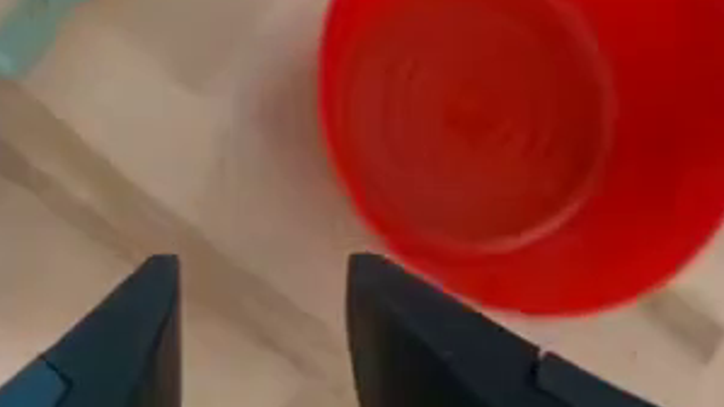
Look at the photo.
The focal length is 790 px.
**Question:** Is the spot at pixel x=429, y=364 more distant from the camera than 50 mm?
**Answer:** Yes

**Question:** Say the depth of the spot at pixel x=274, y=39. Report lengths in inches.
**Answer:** 9.5 in

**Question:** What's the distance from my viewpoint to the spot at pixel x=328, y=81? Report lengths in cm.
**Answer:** 23.1 cm

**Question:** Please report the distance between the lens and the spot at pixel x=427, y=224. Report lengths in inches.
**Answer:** 10.0 in

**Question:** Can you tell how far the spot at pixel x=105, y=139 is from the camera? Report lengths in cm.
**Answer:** 22.5 cm

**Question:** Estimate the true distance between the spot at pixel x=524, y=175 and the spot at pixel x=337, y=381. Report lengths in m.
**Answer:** 0.087 m

